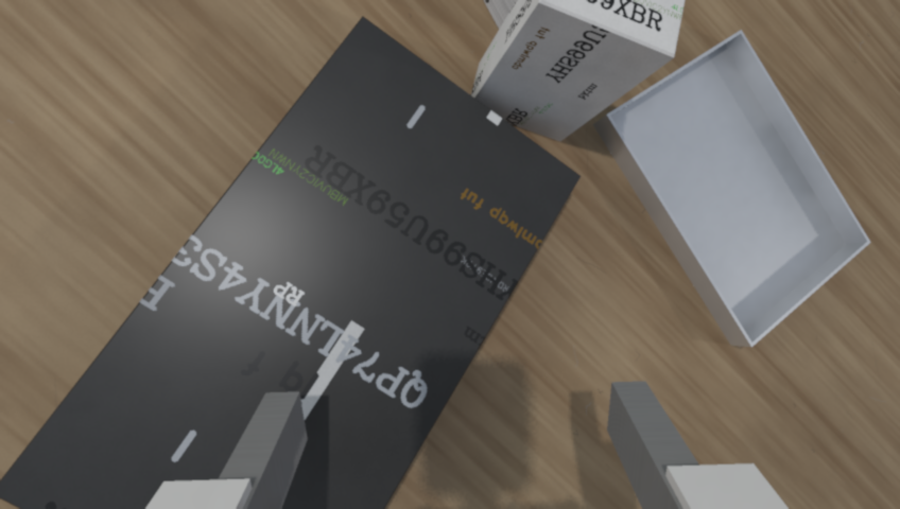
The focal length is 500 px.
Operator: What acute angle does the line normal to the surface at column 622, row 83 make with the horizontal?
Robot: approximately 0°
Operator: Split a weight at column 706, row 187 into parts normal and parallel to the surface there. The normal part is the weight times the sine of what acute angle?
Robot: approximately 90°
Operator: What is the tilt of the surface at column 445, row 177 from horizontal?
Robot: approximately 0°
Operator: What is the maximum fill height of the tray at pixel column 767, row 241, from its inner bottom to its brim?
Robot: approximately 12 millimeters
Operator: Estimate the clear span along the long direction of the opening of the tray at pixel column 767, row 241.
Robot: approximately 139 millimeters
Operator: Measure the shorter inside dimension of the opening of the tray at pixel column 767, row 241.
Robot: approximately 100 millimeters
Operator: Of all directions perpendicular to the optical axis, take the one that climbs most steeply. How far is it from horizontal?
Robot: approximately 15°
